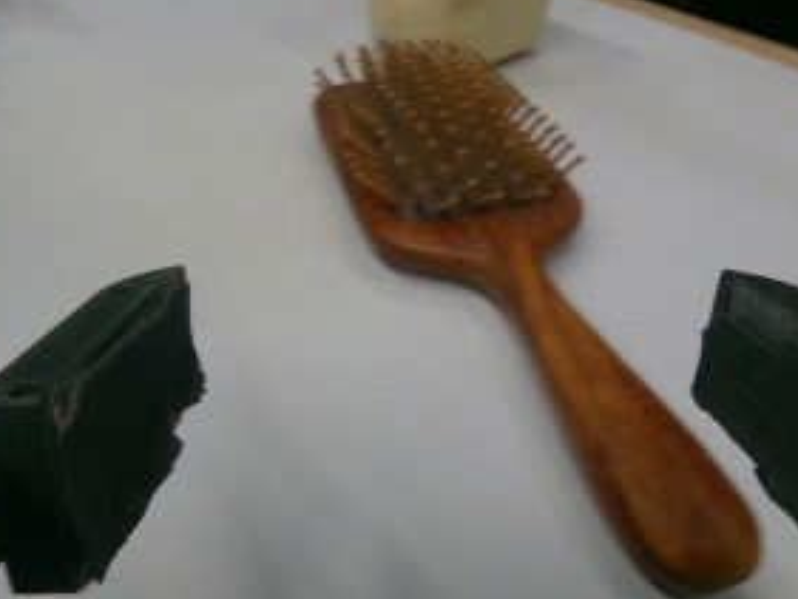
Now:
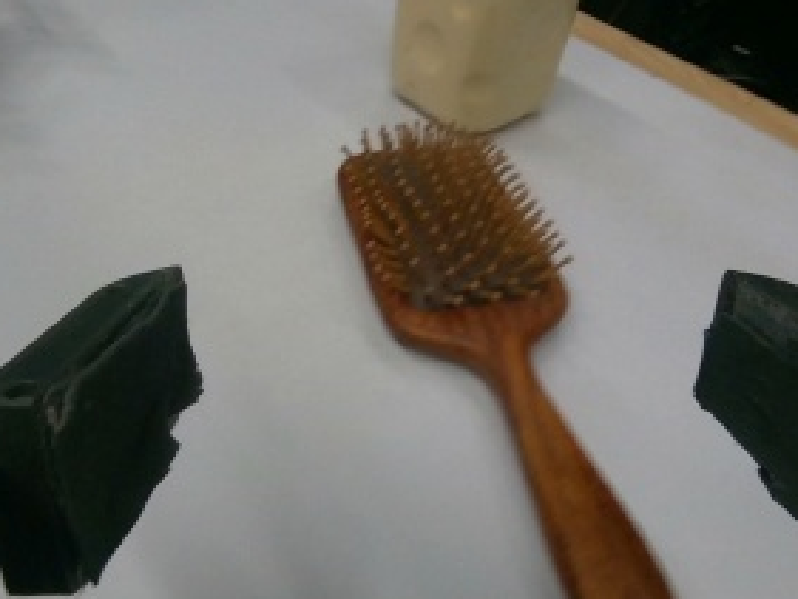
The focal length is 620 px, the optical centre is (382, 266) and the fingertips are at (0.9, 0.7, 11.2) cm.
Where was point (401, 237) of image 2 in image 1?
[383, 138]
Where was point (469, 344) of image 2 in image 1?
[471, 255]
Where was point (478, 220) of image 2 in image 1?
[472, 115]
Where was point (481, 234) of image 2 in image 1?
[476, 128]
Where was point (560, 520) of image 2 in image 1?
[597, 431]
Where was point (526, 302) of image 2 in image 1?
[534, 209]
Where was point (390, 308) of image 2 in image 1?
[376, 221]
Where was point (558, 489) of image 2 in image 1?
[591, 396]
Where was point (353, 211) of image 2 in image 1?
[330, 130]
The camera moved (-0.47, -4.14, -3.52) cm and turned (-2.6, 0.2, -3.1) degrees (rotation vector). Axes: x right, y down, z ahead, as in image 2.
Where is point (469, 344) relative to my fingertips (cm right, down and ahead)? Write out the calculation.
Same point in image 1: (471, 255)
Lens distortion: small
With the camera's turn undone = (471, 255) rotated by (2.6, -0.2, 3.1) degrees = (470, 232)
Shift in y = 232 - 344 = -112 px
Pixels from centre = 232 - 266 = -34 px
Depth = (focal length * move down - pixels from centre * move ahead) / shift = (620 * (-4.14) - (-34) * (-3.52)) / (-112) = (-2566.8 - 119.68) / (-112) = -2686.48 / (-112) = 24.0 cm
Right of the camera = (x - centre x) * depth / focal length = (469 - 382) * 24.0 / 620 = 3.4 cm
Down from the camera = (y - centre y) * depth / focal length = (344 - 266) * 24.0 / 620 = 3.0 cm
From the fingertips = (right, down, depth) - fingertips = (3.4, 3.0, 24.0) - (0.9, 0.7, 11.2) = (2.5, 2.3, 12.8) cm
Between the fingers? no
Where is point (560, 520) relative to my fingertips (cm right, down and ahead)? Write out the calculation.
Same point in image 1: (597, 431)
Lens distortion: small
With the camera's turn undone = (597, 431) rotated by (2.6, -0.2, 3.1) degrees = (584, 412)
Shift in y = 412 - 520 = -108 px
Pixels from centre = 412 - 266 = 146 px
Depth = (focal length * move down - pixels from centre * move ahead) / shift = (620 * (-4.14) - 146 * (-3.52)) / (-108) = (-2566.8 - (-513.92)) / (-108) = -2052.88 / (-108) = 19.0 cm
Right of the camera = (x - centre x) * depth / focal length = (560 - 382) * 19.0 / 620 = 5.5 cm
Down from the camera = (y - centre y) * depth / focal length = (520 - 266) * 19.0 / 620 = 7.8 cm
From the fingertips = (right, down, depth) - fingertips = (5.5, 7.8, 19.0) - (0.9, 0.7, 11.2) = (4.6, 7.1, 7.8) cm
Between the fingers? no
